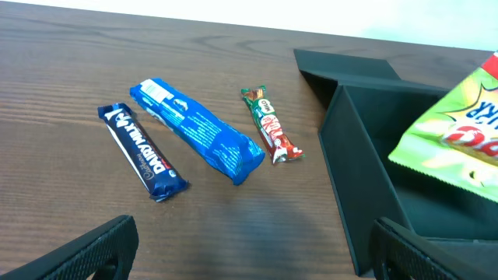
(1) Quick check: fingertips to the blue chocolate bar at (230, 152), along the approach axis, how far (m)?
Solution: 0.154
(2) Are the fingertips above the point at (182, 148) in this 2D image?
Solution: No.
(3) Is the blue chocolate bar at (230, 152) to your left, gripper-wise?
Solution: Yes.
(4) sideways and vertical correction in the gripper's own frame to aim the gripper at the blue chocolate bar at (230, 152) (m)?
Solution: 0.020 left; 0.051 down
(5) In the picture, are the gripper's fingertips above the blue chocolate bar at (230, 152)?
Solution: No.
